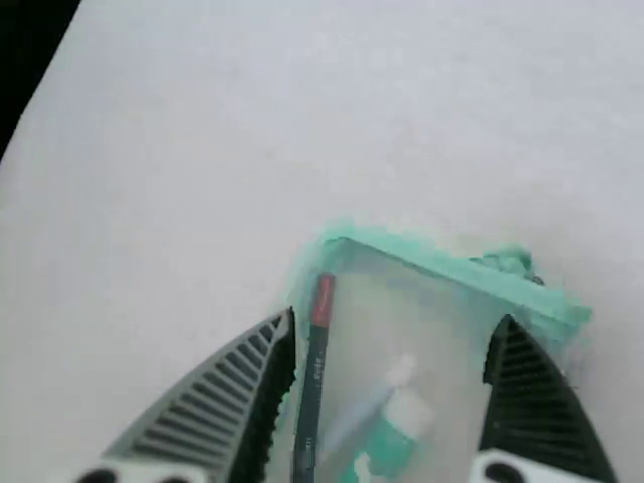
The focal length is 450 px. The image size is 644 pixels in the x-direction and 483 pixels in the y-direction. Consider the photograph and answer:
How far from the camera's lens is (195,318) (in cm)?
24.9

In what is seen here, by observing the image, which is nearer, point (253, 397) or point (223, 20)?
point (253, 397)

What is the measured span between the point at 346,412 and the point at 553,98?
0.555 ft

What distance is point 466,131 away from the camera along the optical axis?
20.9 cm

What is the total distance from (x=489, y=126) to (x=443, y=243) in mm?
56

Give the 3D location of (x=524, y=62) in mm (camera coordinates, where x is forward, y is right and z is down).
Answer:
(202, 90, -81)

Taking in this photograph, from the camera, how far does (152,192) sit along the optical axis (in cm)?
26.2

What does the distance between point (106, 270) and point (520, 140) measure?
23.4 centimetres

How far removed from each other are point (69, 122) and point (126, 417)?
0.181 metres

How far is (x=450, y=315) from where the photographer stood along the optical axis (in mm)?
205

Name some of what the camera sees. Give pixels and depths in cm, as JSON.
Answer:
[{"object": "pouch", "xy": [433, 303], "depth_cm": 20.8}]

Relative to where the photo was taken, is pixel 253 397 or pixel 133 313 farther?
pixel 133 313

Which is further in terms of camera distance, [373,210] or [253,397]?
[373,210]

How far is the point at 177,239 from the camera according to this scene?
0.255m

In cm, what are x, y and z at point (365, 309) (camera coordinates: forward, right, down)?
(21.7, 2.2, 3.0)

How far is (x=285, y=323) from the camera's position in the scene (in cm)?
12.3

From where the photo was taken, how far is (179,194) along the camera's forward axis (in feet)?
0.841

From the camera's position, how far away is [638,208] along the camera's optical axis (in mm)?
187
